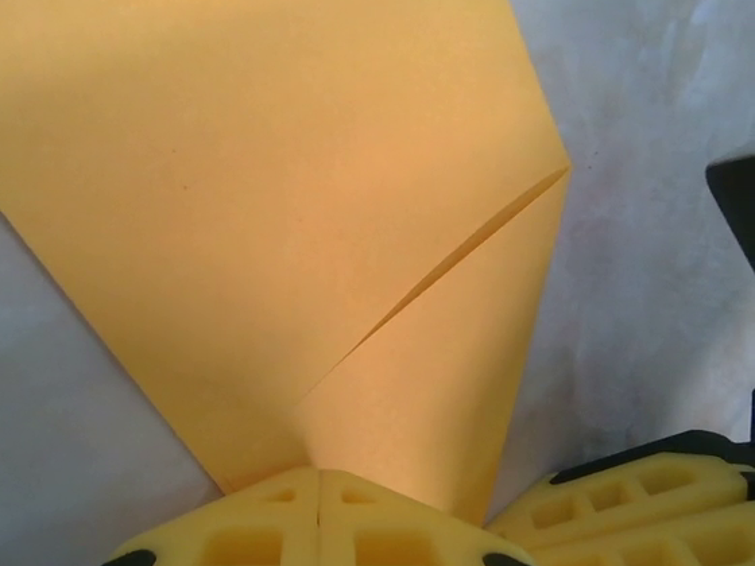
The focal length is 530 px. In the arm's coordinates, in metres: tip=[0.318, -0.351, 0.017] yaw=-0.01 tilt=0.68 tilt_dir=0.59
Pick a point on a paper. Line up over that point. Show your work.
Paper: pixel (256, 190)
Spot straight below the gripper: (308, 488)
Offset right in the image ≈ -0.011 m
Offset up in the image ≈ 0.053 m
Image right, in the arm's axes = (cos(yaw), sin(yaw)) = (cos(-0.01), sin(-0.01)) = (1.000, -0.010)
Image up, in the arm's axes = (-sin(yaw), cos(yaw)) = (0.010, 1.000)
Move = offset right × image right + offset up × image up = -0.011 × (1.000, -0.010) + 0.053 × (0.010, 1.000) = (-0.010, 0.053) m
New position = tip + move = (0.318, -0.351) + (-0.010, 0.053) = (0.308, -0.298) m
Distance to move = √((-0.010)² + 0.053²) = 0.054 m
Lined up before moving (within 0.02 m)? 0.054 ≥ 0.02, so no
